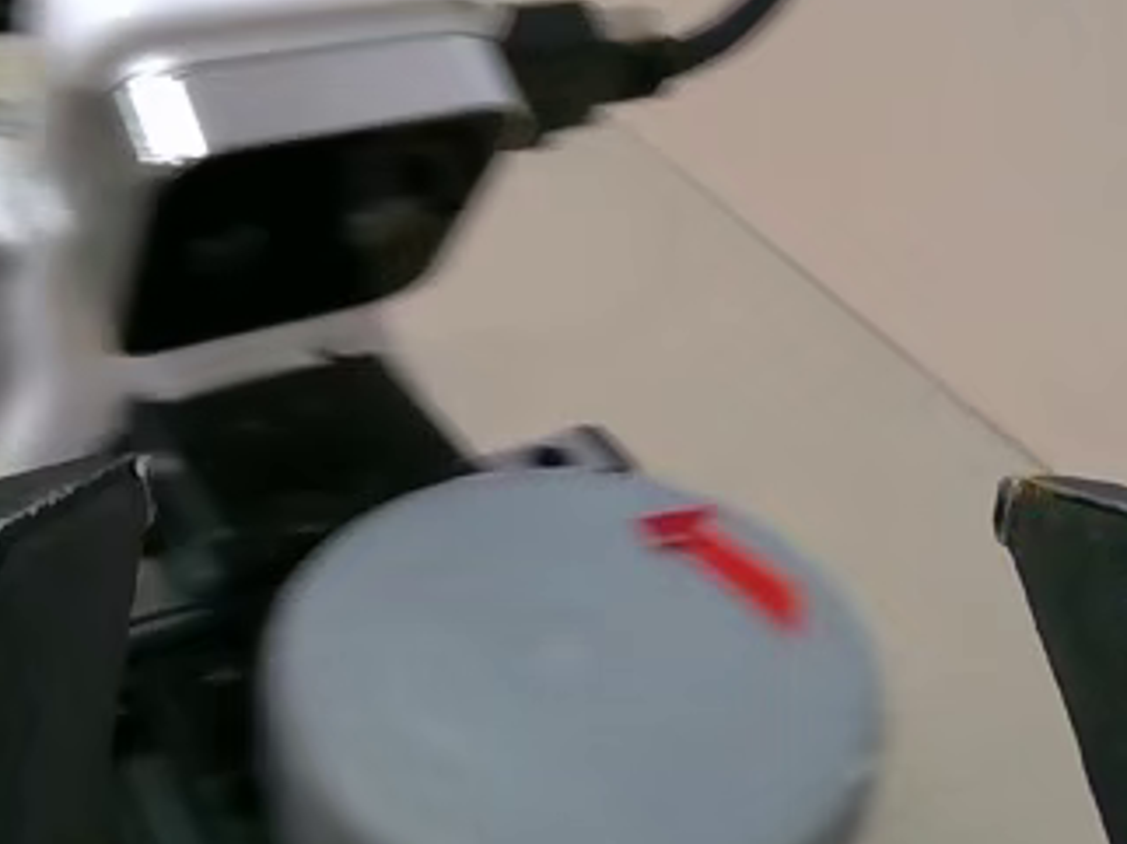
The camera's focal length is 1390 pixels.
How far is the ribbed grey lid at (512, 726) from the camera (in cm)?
10.0
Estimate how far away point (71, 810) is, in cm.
8.3
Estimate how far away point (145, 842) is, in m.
0.12
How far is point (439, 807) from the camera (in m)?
0.09
